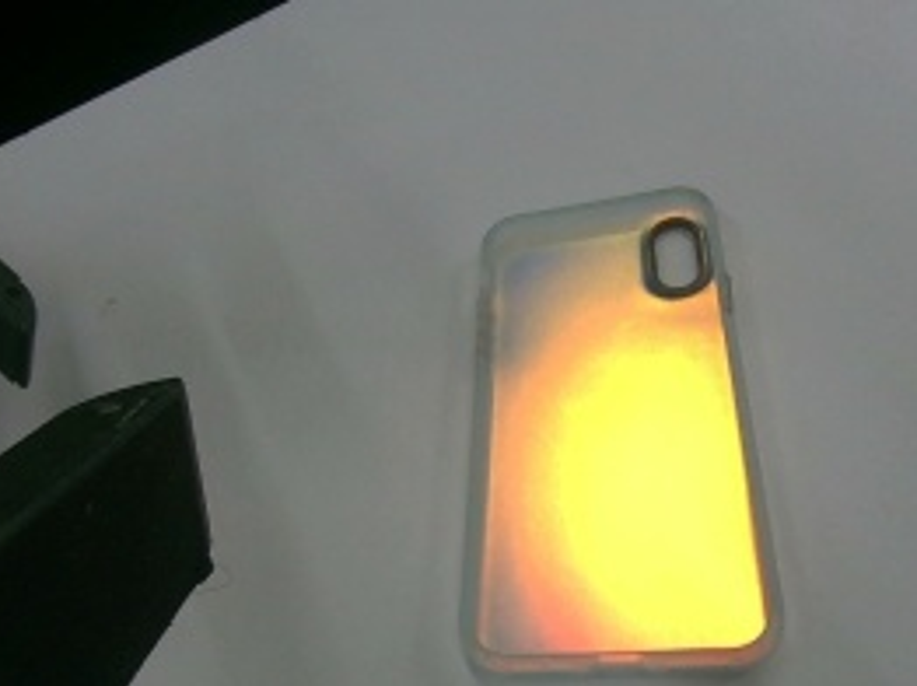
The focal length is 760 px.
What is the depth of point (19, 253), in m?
0.311
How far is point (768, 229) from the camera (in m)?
0.235
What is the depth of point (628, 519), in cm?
19.3
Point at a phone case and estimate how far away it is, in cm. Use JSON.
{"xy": [617, 565], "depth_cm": 18.7}
